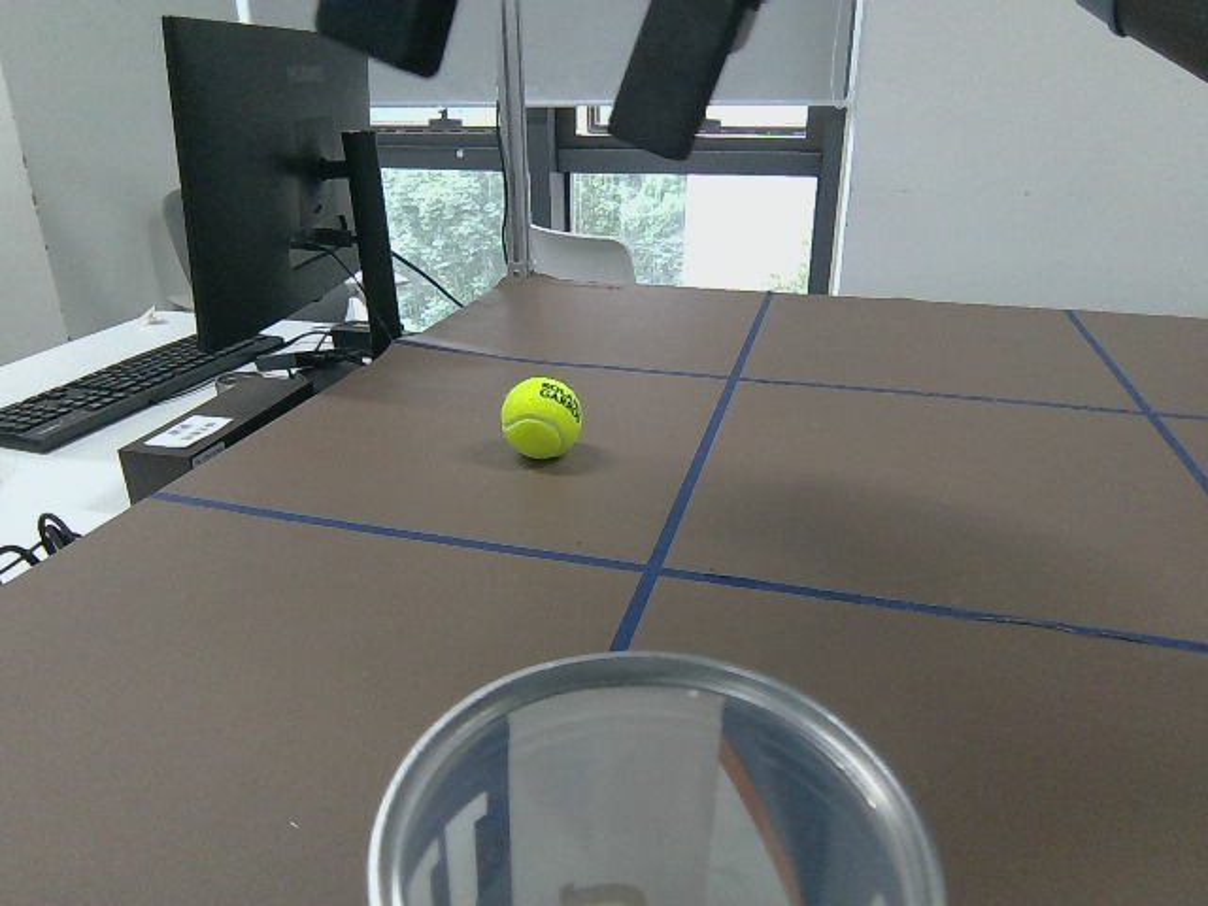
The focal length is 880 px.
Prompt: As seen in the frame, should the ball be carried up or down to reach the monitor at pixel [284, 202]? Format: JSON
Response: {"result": "up"}

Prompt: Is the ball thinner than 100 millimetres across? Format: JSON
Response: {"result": true}

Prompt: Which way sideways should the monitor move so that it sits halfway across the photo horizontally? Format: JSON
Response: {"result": "right"}

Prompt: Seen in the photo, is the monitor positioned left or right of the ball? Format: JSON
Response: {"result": "left"}

